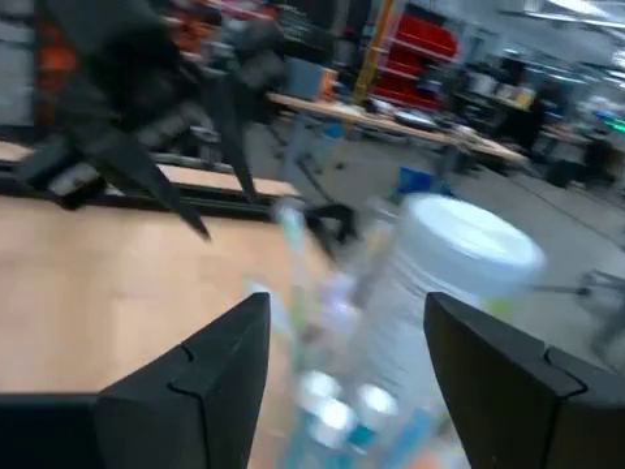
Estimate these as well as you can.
distance from fingertips to the white cap seen at (332, 425)?

7.7 inches

